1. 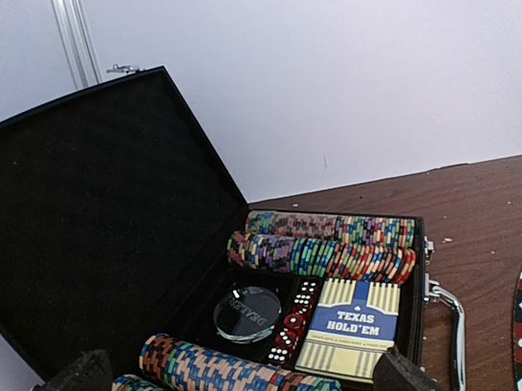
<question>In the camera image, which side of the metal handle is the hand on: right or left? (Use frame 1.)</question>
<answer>Left</answer>
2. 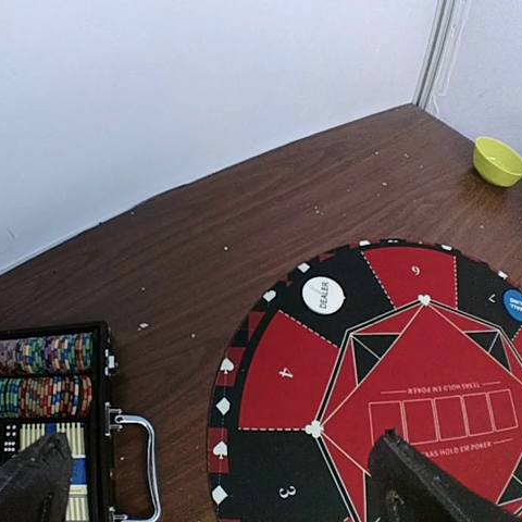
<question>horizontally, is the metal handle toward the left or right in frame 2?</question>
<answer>Left</answer>
